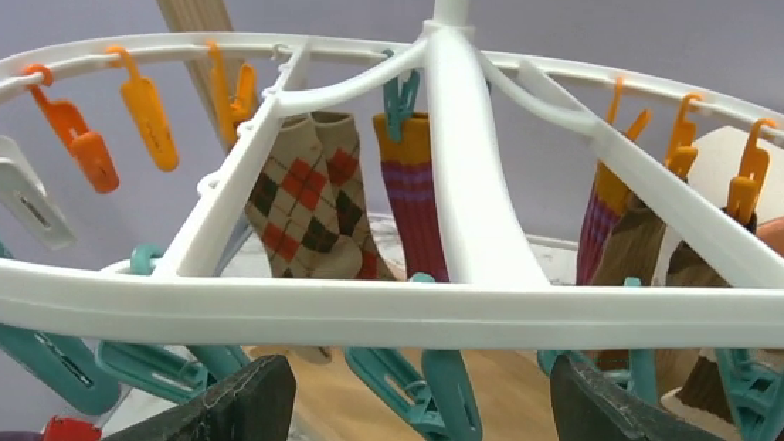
Prompt: What lateral correction lines the TCP up with the teal clip at pixel (443, 407)?
Response: Close to 7 mm to the right.

Prompt: Need depth of the teal clip at pixel (443, 407) from the camera.
Response: About 156 mm.

